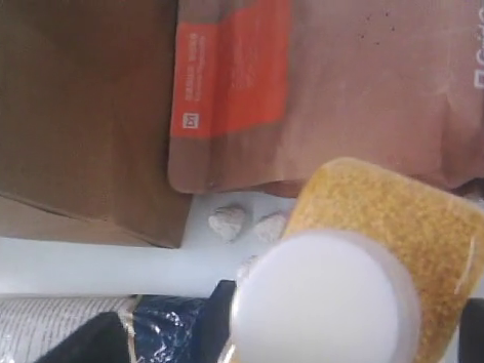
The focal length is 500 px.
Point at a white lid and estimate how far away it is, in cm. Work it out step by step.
Position in the image: (324, 323)
Endpoints: (238, 358), (414, 287)
Apparent span = √((414 − 238)² + (358 − 287)²) = 190 px
Real span ≈ 4.1 cm
Depth = focal length × real span ÷ apparent span = 500 × 4.1 ÷ 190 = 10.8 cm
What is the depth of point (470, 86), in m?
0.21
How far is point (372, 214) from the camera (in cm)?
13.4
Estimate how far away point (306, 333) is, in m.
0.10
